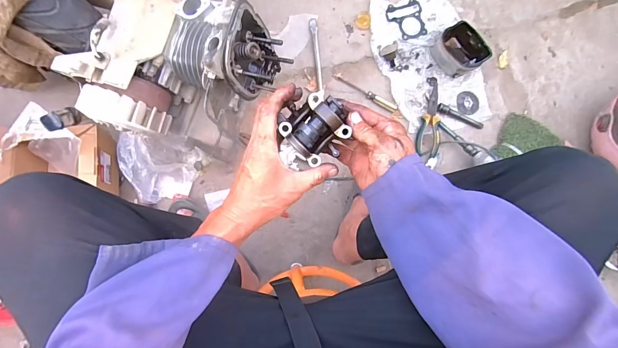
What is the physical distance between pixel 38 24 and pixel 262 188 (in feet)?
1.348

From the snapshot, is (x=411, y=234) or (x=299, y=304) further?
(x=299, y=304)

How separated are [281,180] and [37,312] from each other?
0.277m

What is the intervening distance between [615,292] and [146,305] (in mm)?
1119

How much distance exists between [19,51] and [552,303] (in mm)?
743

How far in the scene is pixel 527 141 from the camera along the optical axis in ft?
2.611

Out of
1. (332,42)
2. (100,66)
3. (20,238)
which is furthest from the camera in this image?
(332,42)

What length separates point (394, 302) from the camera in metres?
0.410

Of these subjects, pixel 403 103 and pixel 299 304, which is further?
pixel 403 103

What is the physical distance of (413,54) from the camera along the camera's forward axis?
32.31 inches

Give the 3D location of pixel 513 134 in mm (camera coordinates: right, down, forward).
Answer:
(498, -96, 804)

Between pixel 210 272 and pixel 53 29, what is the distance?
1.404 feet

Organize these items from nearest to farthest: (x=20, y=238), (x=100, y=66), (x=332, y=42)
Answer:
(x=20, y=238)
(x=100, y=66)
(x=332, y=42)

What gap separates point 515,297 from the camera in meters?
0.323

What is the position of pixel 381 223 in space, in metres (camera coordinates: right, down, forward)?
(0.085, 0.058, 0.385)

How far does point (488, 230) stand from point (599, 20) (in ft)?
2.891

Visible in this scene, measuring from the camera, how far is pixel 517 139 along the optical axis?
79.7 centimetres

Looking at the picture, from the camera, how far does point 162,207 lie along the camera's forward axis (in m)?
0.739

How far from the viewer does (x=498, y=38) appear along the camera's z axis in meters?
0.838

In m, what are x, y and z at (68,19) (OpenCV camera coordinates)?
(-0.354, -0.227, 0.461)

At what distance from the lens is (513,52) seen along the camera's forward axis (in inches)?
33.15

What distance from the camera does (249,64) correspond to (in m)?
0.474

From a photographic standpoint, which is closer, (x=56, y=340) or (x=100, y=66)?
(x=56, y=340)
